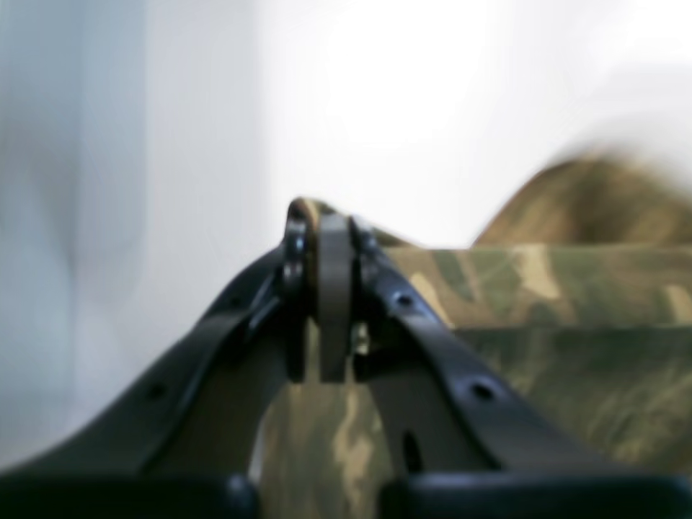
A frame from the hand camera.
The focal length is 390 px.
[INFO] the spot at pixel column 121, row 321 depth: 335 millimetres
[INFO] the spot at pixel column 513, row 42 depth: 417 millimetres
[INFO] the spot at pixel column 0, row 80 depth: 327 millimetres
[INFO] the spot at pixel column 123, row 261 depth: 346 millimetres
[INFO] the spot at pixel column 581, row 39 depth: 418 millimetres
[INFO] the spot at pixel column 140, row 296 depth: 341 millimetres
